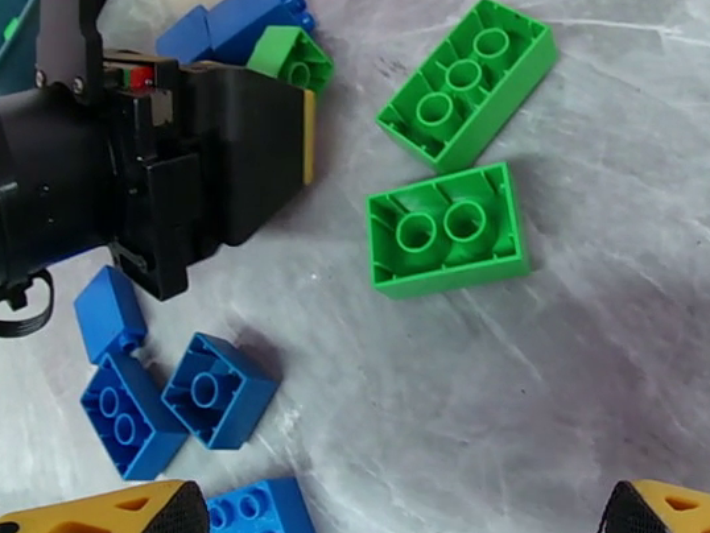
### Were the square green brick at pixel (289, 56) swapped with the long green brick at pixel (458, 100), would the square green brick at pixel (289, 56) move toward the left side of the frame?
No

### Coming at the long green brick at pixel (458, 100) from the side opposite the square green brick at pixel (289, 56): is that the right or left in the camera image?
Right

